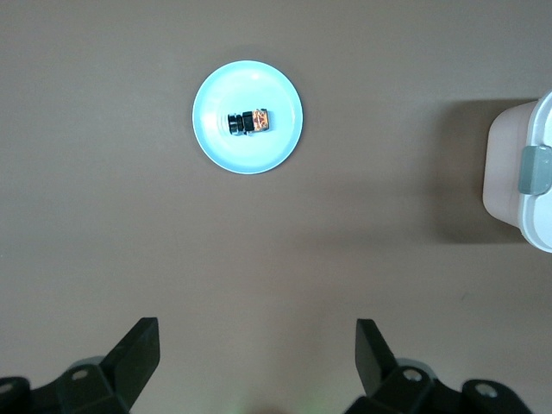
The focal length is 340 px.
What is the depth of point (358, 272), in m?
0.635
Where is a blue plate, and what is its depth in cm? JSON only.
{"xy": [246, 85], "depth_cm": 56.5}
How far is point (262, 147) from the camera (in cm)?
58.5
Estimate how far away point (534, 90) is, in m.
0.572
